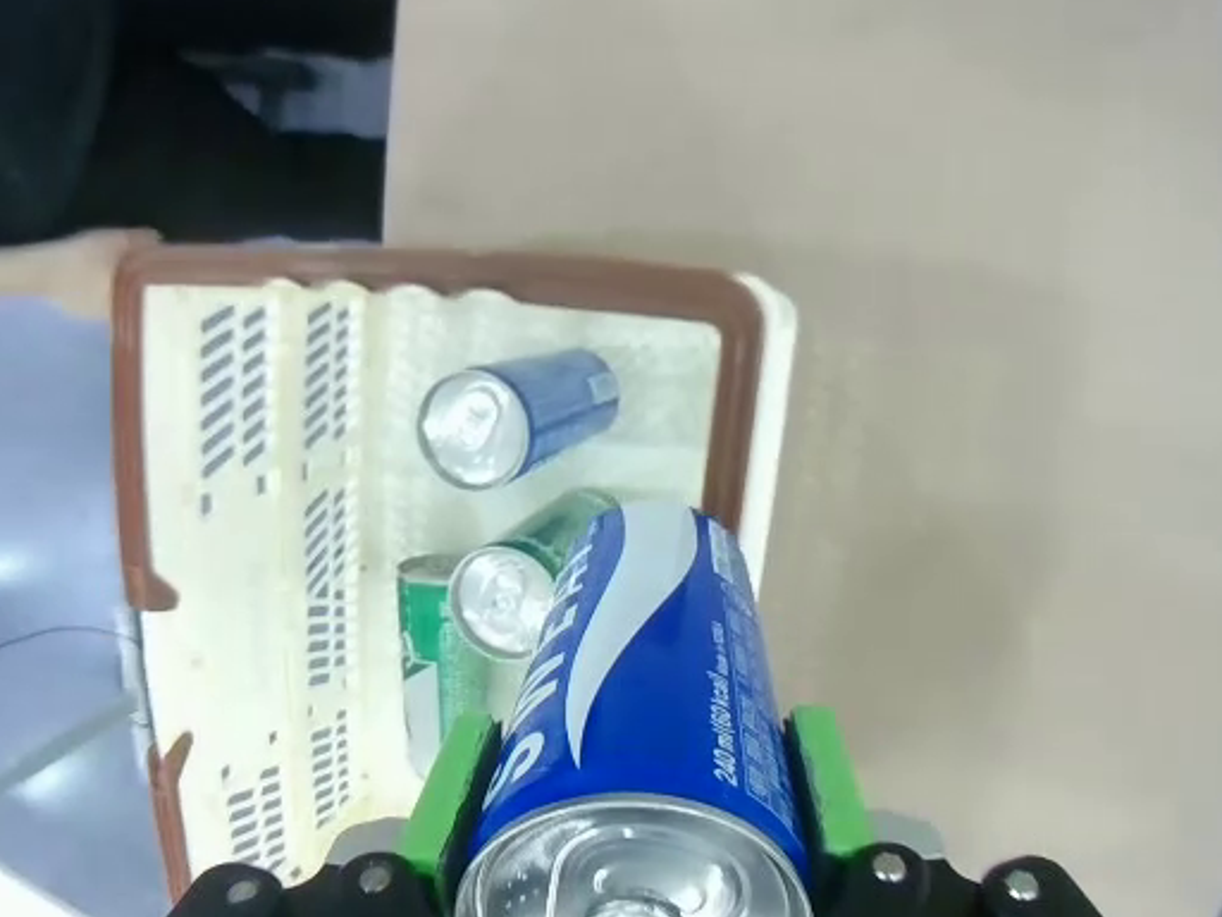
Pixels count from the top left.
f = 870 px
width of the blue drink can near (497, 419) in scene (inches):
1.8
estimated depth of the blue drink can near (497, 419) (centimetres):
34.7
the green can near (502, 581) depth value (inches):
14.4
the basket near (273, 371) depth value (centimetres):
41.4
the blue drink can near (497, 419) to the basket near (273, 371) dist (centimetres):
14.0
